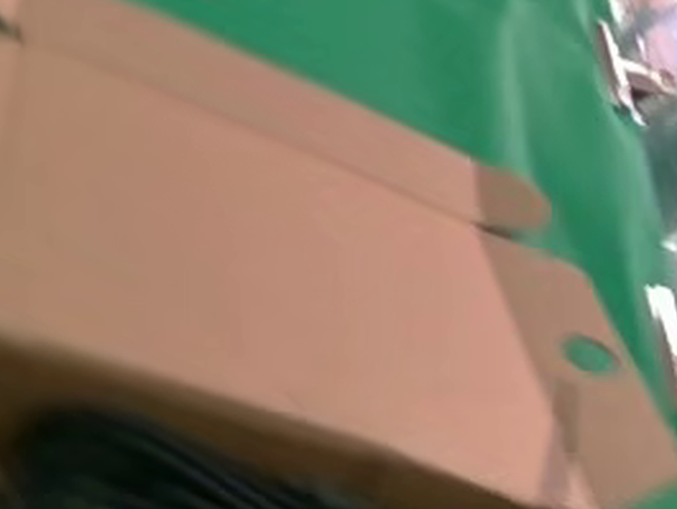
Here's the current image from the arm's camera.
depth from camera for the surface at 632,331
It's 52.7 centimeters away.
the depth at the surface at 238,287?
It's about 34.9 centimeters away.
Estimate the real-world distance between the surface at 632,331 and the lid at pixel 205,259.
About 26.9 centimeters.
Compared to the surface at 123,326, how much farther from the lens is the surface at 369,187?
The surface at 369,187 sits 15.7 centimeters further back.
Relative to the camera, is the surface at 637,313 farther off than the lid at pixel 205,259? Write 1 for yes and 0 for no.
1
